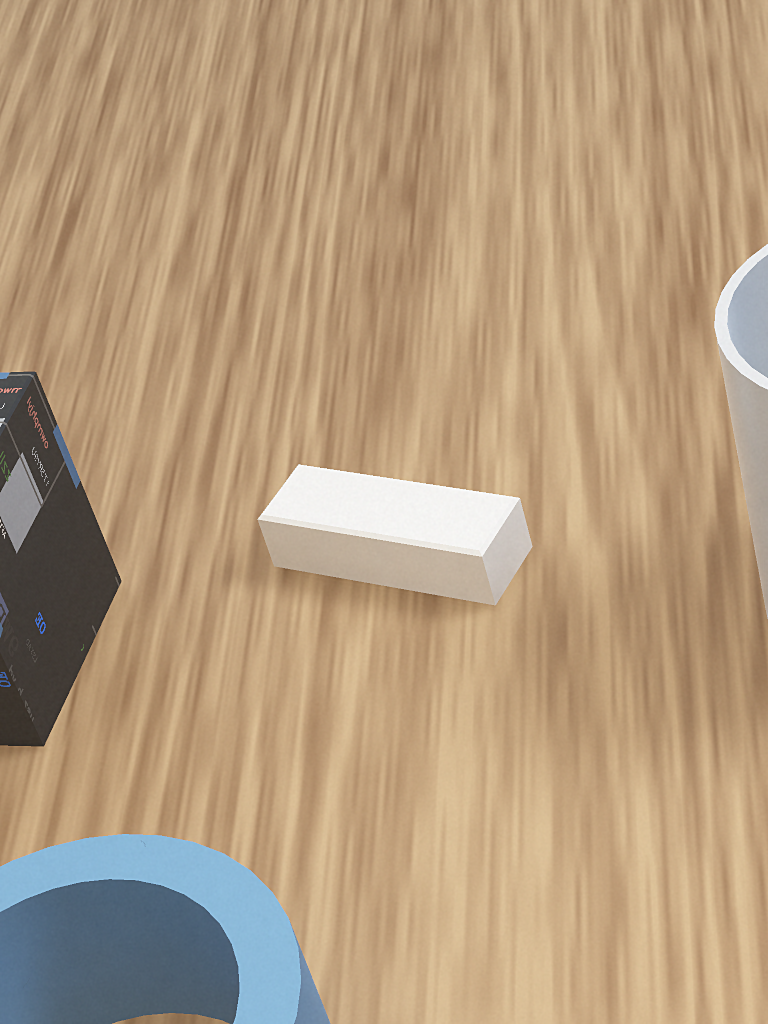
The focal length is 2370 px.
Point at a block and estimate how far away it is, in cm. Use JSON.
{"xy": [397, 533], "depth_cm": 63.8}
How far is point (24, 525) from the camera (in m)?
0.63
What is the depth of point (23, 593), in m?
0.62
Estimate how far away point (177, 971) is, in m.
0.54
